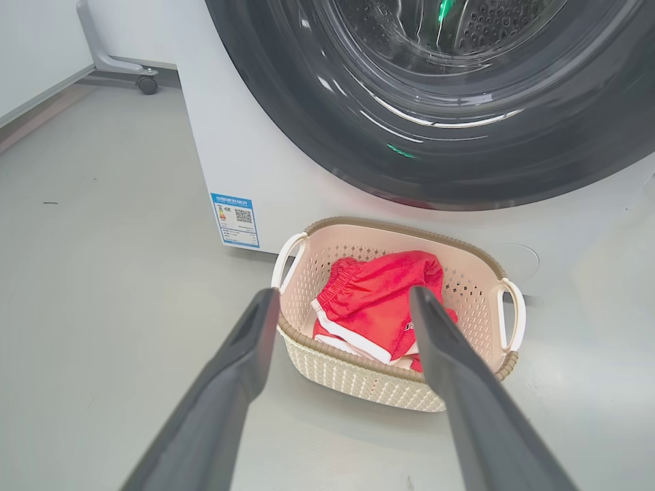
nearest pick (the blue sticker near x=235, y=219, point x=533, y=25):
point x=533, y=25
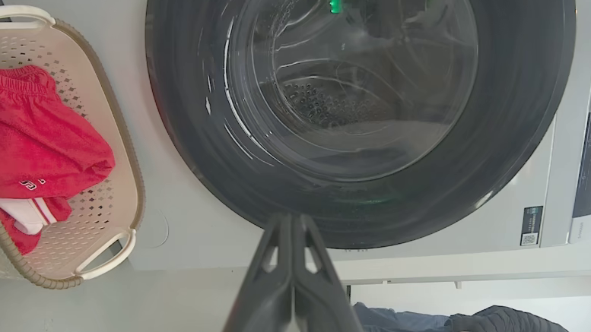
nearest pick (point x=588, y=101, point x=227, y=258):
point x=588, y=101
